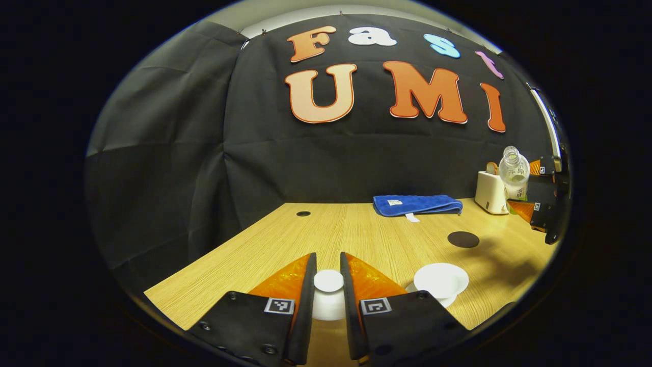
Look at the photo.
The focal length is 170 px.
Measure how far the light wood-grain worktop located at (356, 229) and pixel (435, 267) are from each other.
approx 0.308m
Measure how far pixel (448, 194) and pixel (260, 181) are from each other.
approx 0.885m
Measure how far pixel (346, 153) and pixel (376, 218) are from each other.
approx 0.315m
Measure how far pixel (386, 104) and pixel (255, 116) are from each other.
approx 0.575m
